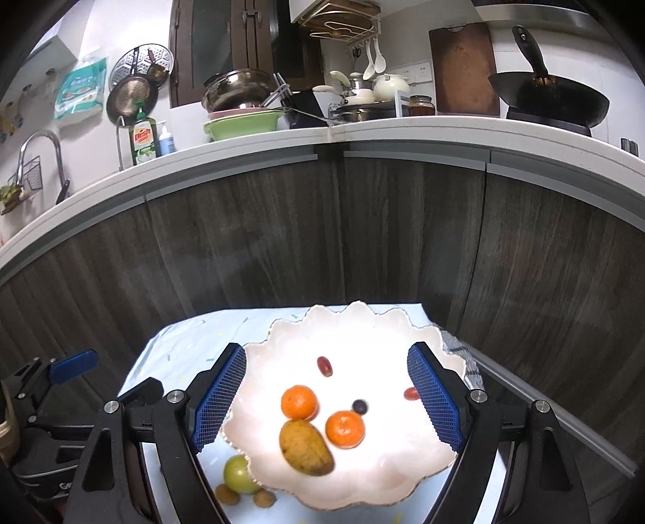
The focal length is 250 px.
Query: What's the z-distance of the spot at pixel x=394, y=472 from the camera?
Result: approximately 0.19m
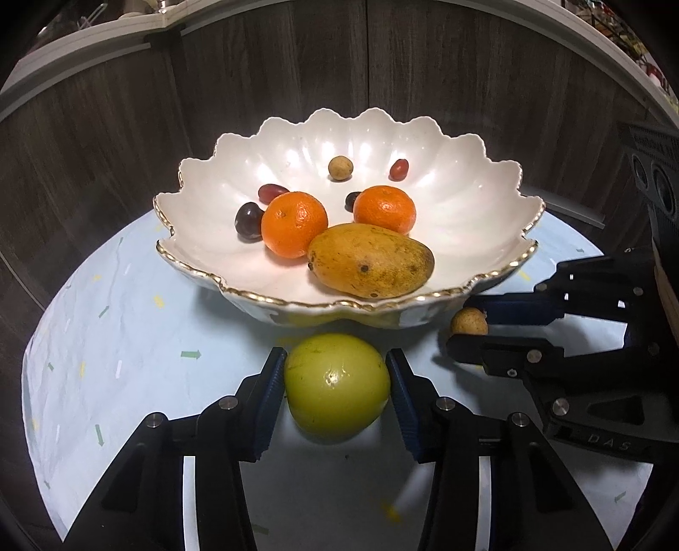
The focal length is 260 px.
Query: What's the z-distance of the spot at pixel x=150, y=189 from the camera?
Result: approximately 0.38m
